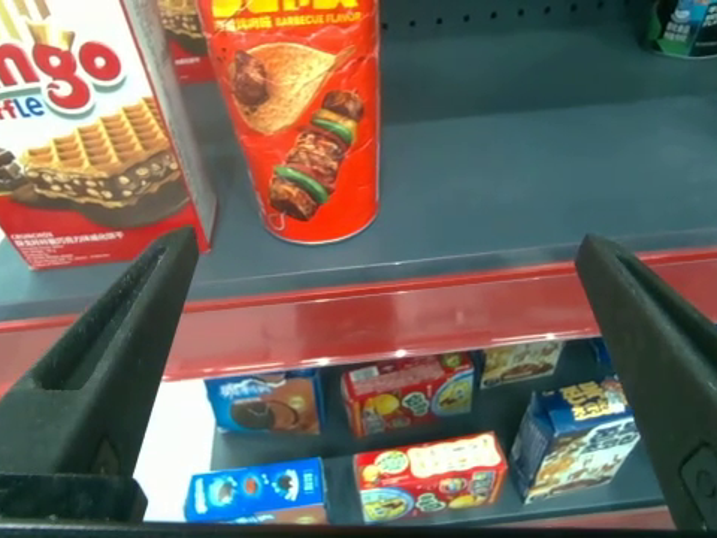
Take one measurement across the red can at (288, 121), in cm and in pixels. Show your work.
Physical span ~ 6.5 cm
Edges: (233, 121), (378, 121)
Span in the image = 378 - 233 = 145 px
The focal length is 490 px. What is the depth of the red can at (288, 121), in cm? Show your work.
Distance from the camera = focal length * physical span / span in the image = 490 * 6.5 / 145 = 22.0 cm
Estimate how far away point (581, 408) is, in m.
0.45
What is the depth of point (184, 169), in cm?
22.0
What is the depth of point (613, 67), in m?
0.37
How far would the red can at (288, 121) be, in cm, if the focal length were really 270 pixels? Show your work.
Distance from the camera = focal length * physical span / span in the image = 270 * 6.5 / 145 = 12.1 cm
